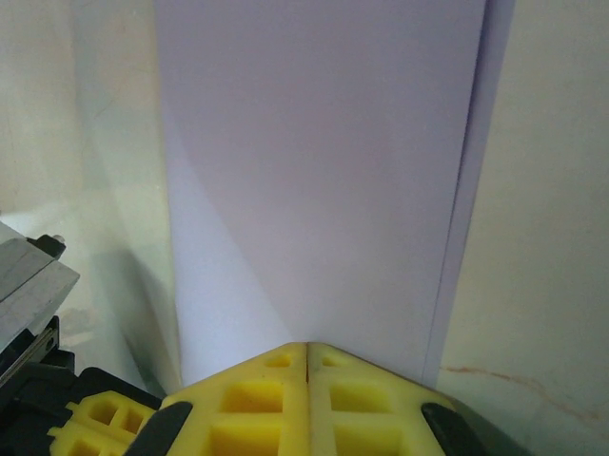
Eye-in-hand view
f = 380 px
Find the distance between point (x=238, y=188) and the camera. Measure in centimeters. Just the number.
=> 10.7
Pick the farther one: point (x=306, y=275) or point (x=451, y=70).
=> point (x=306, y=275)
Camera-to-point (x=151, y=356) range, in centimeters? Just the number.
=> 18.0
How much distance separates the camera from point (x=442, y=74), in centimeters? Just the number.
=> 6.2
Measure the straight-line distance from point (x=451, y=70) to point (x=531, y=436). Measure in centimeters. Just the number.
=> 6.1
